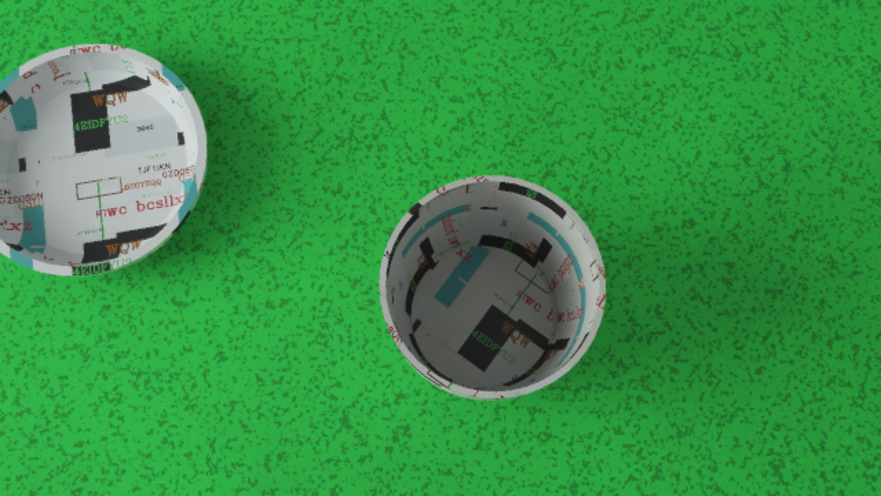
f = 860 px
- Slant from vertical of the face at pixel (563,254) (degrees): 5
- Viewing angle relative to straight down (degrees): 14
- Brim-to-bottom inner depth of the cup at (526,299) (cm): 6.6
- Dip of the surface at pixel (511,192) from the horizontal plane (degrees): 89
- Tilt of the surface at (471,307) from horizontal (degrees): 0
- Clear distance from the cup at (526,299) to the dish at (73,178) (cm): 8.8
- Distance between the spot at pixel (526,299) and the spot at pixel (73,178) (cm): 19.4
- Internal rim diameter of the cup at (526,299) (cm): 7.0
